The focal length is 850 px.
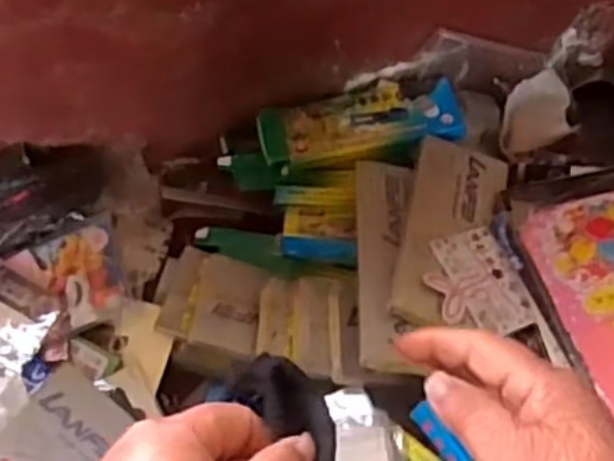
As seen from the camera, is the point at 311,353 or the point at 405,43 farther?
the point at 405,43

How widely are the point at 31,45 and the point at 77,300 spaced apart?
0.236m

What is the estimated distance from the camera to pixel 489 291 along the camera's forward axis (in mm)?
722

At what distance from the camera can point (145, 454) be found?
30.9cm

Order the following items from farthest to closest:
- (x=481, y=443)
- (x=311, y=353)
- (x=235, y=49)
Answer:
1. (x=235, y=49)
2. (x=311, y=353)
3. (x=481, y=443)

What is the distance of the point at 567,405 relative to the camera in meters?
0.329

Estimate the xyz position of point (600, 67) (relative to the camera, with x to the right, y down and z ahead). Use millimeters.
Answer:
(332, -184, 935)

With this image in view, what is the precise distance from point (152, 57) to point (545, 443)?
59.9cm

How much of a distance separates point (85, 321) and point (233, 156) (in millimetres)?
215

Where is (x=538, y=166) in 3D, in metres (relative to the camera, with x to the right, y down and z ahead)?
(0.236, -0.065, 0.850)

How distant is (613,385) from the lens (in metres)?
0.661

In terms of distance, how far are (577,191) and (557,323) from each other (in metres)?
0.150

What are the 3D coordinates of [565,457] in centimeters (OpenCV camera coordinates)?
(9.7, 8.5, 31.4)

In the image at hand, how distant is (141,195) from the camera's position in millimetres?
860

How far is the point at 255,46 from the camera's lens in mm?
822

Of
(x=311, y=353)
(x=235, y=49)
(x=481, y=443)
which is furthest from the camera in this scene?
(x=235, y=49)

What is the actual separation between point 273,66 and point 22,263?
30.8 centimetres

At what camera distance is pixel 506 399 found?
34.9 cm

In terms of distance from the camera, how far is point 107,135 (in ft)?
2.917

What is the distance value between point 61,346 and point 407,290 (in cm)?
32.4

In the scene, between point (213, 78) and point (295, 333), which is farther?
point (213, 78)

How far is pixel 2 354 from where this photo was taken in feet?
2.564

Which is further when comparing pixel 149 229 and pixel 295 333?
pixel 149 229
